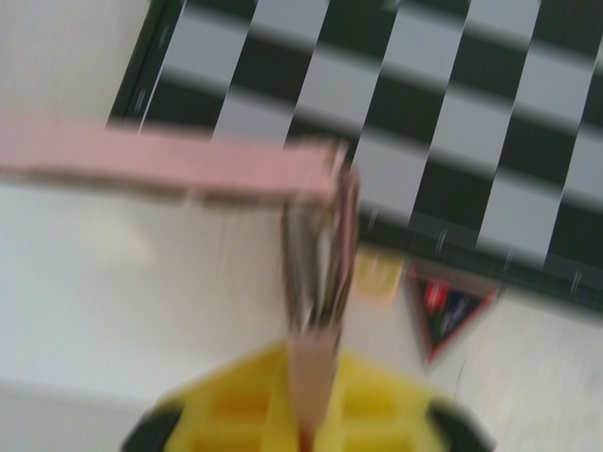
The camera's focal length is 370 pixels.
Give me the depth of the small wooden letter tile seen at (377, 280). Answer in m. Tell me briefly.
0.228 meters or so.

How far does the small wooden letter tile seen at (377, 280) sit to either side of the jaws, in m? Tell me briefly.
Approximately 0.047 meters to the right.

